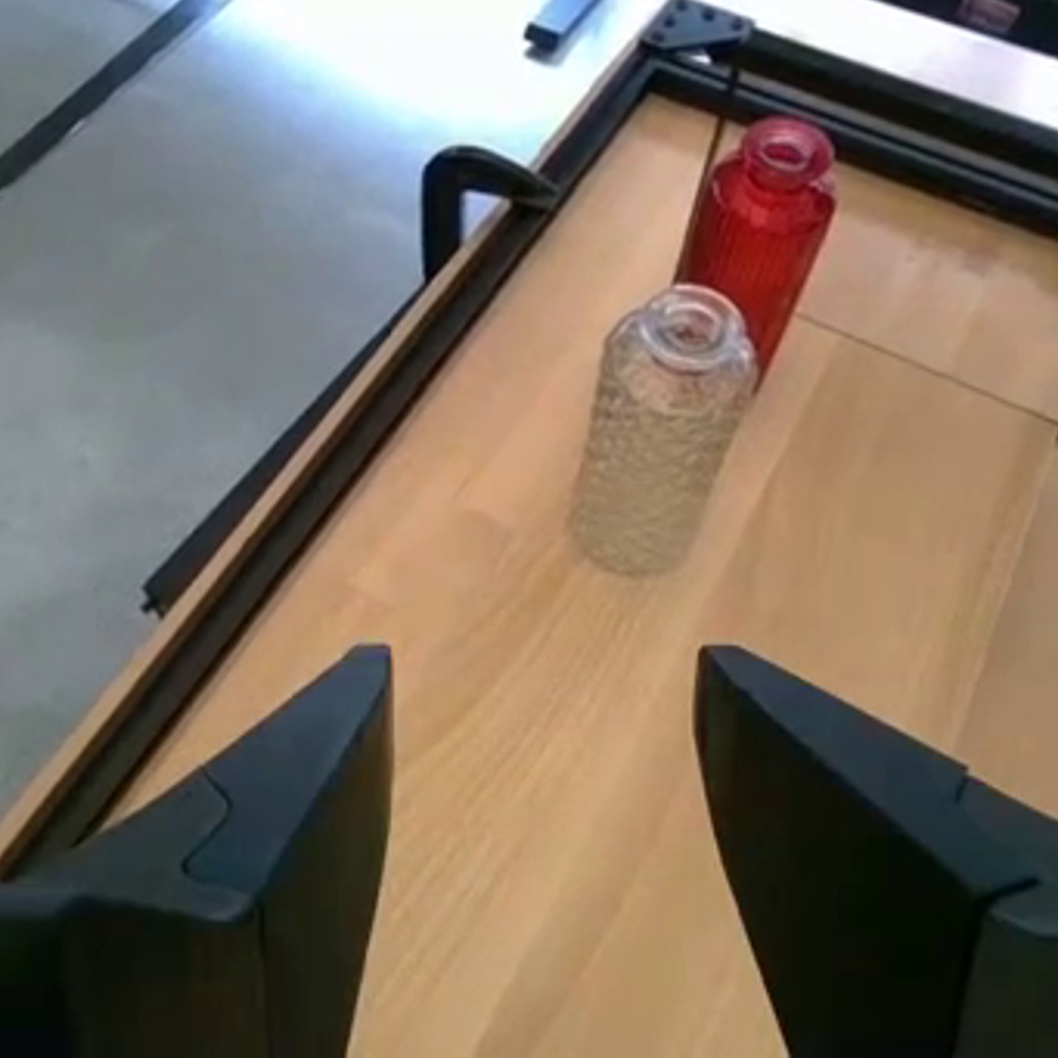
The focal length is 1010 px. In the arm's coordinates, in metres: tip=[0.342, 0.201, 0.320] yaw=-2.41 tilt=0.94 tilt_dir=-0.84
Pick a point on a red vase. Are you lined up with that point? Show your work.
Red vase: at (758, 228)
Where the gripper would land if it went straight down: (479, 1018)
Gap right in the image ≈ 0.109 m
Gap up in the image ≈ 0.262 m
Image right, in the arm's axes = (cos(yaw), sin(yaw)) = (cos(-2.41), sin(-2.41)) = (-0.744, -0.668)
Image up, in the arm's axes = (-sin(yaw), cos(yaw)) = (0.668, -0.744)
Move = gap right * image right + gap up * image up = 0.109 * (-0.744, -0.668) + 0.262 * (0.668, -0.744) = (0.094, -0.268) m
New position = tip + move = (0.342, 0.201) + (0.094, -0.268) = (0.436, -0.067) m
Length of the move = sqrt(0.094^2 + (-0.268)^2) = 0.284 m
Lined up (within 0.02 m)? 0.284 >= 0.02, so no
